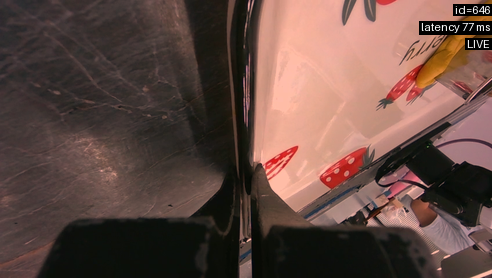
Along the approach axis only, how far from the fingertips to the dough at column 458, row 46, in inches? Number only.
3.3

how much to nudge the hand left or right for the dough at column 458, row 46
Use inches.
right 6.0

